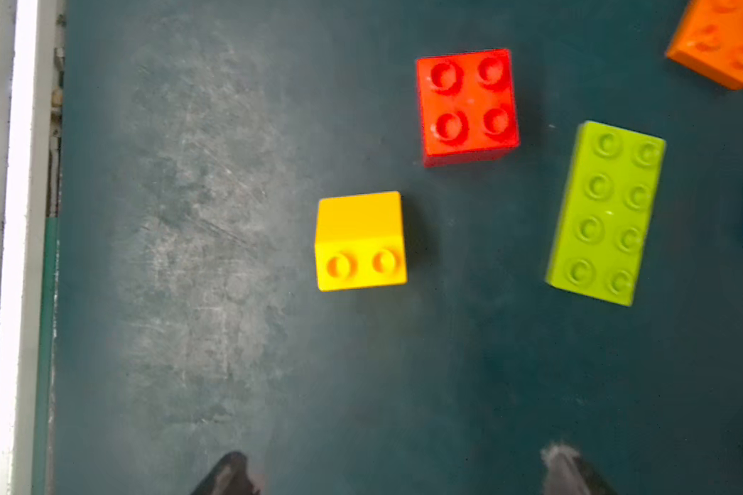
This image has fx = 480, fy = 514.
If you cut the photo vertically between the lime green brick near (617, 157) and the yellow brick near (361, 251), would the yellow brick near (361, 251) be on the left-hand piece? Yes
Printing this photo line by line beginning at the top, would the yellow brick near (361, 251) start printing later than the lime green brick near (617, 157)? Yes
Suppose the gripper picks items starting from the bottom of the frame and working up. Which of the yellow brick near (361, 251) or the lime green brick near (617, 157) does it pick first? The yellow brick
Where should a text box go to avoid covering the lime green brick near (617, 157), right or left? Left
